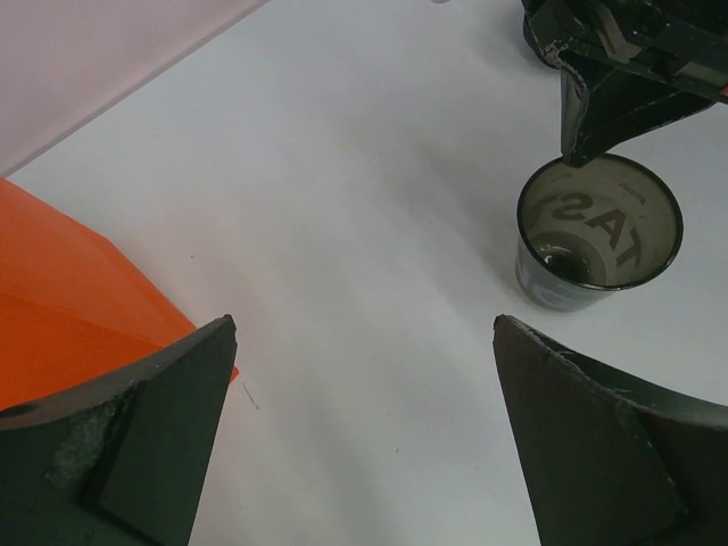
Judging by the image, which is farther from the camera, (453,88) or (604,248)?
(453,88)

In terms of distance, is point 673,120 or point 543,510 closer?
point 543,510

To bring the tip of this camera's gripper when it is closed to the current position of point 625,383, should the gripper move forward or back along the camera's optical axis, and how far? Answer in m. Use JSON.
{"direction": "back", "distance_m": 0.060}

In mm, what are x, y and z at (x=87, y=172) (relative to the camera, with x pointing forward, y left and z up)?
(473, 302, 112)

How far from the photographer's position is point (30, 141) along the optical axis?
1.671 ft

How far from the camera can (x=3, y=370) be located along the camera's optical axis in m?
0.19

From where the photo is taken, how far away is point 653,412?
7.2 centimetres

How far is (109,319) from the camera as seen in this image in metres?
0.24

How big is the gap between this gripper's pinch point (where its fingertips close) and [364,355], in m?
0.20

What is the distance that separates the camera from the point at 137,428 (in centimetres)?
8.7

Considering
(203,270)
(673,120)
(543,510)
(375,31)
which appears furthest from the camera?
(375,31)

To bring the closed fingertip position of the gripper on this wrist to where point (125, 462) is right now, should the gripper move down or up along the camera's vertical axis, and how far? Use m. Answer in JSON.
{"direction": "down", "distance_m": 0.017}

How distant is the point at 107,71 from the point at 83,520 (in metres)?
0.56

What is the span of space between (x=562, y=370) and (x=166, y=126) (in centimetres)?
48.9

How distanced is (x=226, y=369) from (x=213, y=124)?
387 millimetres

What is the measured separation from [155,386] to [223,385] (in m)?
0.04

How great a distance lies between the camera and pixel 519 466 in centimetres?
29.5

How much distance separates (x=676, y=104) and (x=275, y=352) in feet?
0.99

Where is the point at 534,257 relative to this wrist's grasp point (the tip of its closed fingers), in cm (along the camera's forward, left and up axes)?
(11.2, -10.0, 2.9)

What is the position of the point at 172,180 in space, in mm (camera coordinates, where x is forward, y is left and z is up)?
(445, 197, 97)

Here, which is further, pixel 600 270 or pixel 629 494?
pixel 600 270

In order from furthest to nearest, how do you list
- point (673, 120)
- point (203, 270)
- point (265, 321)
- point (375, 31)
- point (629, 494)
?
point (375, 31) > point (203, 270) > point (265, 321) > point (673, 120) > point (629, 494)

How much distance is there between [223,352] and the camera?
137 mm

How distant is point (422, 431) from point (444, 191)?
196 millimetres

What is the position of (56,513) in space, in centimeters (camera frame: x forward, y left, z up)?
(6.6, 4.7, -3.5)

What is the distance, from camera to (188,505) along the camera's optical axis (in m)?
0.11

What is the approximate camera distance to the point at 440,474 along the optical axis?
0.994 feet
